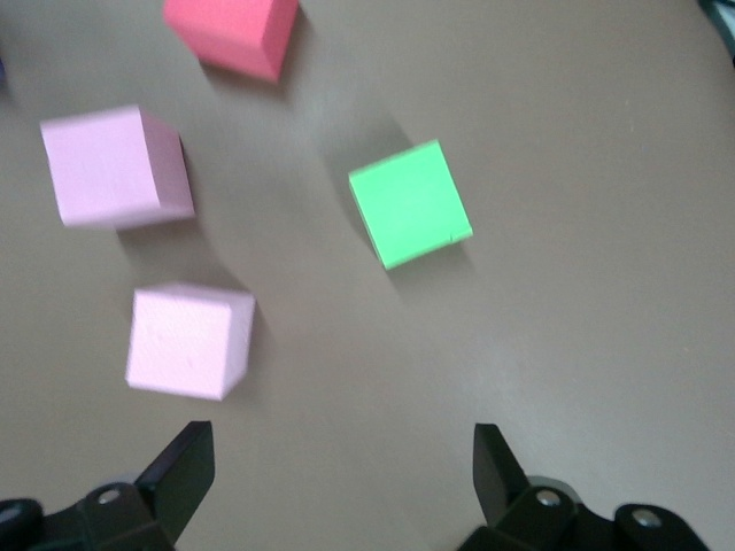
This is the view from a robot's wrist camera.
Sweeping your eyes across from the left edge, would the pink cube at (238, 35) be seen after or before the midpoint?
before
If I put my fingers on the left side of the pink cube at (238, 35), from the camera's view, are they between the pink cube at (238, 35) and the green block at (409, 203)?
no
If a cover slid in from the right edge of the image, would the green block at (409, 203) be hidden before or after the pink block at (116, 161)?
before
